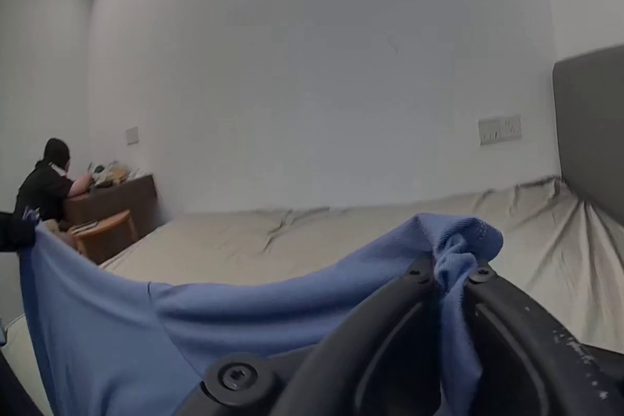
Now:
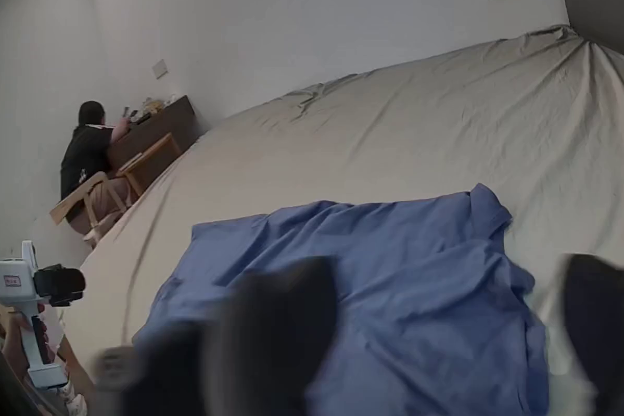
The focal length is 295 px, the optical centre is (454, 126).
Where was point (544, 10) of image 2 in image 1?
[535, 160]
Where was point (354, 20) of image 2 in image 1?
[333, 150]
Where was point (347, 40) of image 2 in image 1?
[324, 170]
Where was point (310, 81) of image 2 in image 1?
[279, 203]
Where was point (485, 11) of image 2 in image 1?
[474, 158]
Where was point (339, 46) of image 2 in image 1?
[314, 174]
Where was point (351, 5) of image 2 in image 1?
[331, 134]
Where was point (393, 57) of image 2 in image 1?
[370, 196]
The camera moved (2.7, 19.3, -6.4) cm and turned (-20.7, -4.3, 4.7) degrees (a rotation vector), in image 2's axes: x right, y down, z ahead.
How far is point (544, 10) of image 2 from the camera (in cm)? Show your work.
Match in image 1: (535, 160)
Lens distortion: too large to triangulate
Depth ≈ 122.8 cm
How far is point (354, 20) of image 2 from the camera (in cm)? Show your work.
Match in image 1: (333, 150)
Lens distortion: too large to triangulate
Depth ≈ 124.6 cm
